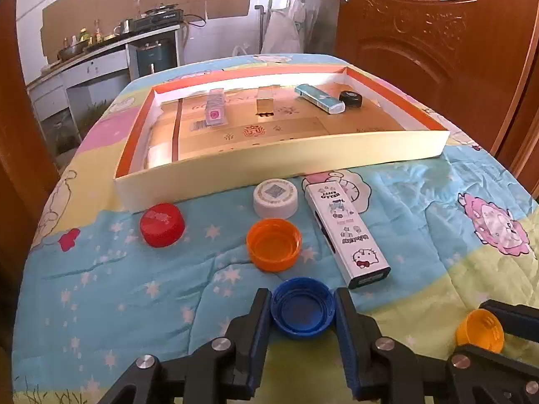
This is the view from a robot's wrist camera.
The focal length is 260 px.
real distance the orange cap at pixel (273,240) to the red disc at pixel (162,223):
7.1 centimetres
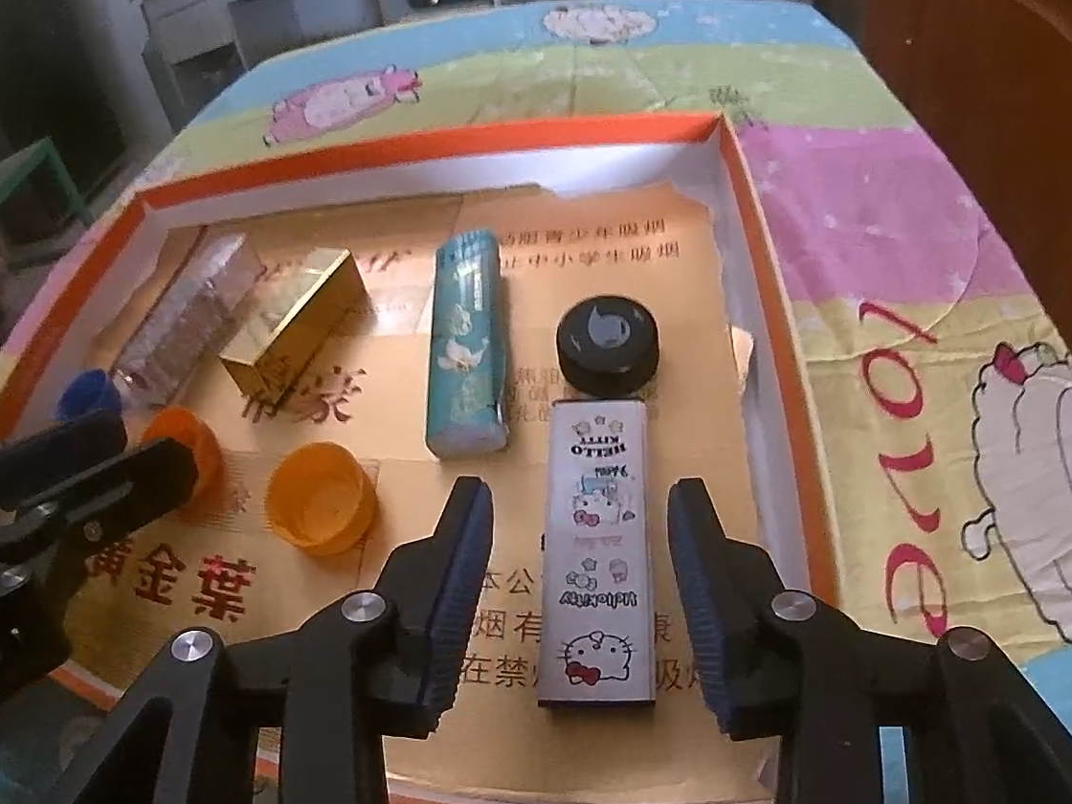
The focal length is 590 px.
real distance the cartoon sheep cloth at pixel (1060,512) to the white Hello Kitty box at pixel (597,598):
14.0 centimetres
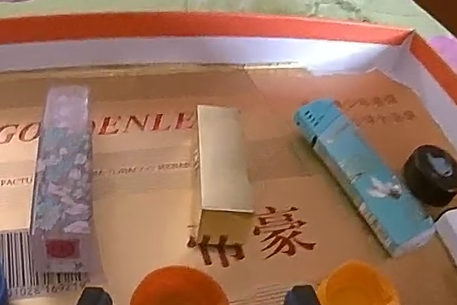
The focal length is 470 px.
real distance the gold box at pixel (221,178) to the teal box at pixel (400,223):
7.5 centimetres
